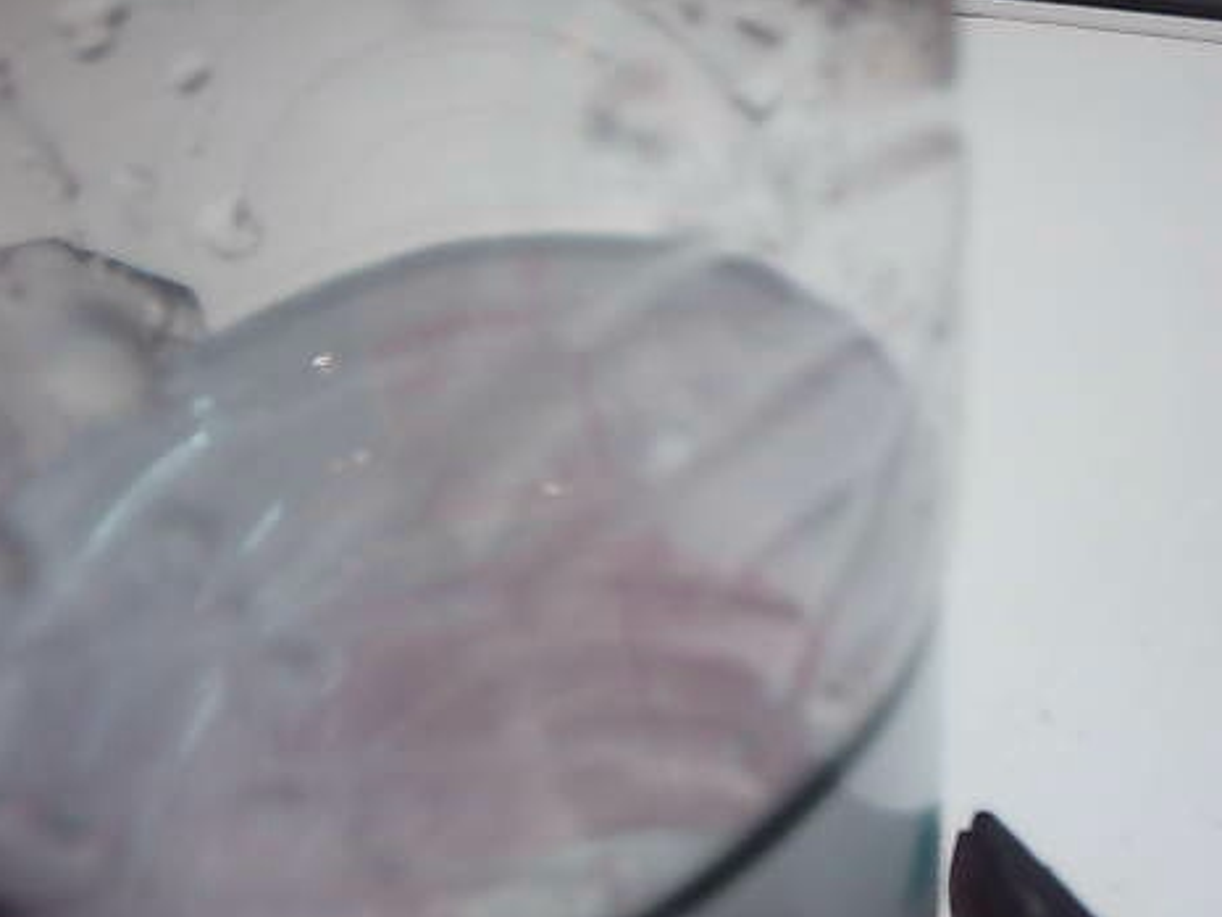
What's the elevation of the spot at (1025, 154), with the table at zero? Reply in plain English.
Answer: The spot at (1025, 154) is 0.0 cm above the table.
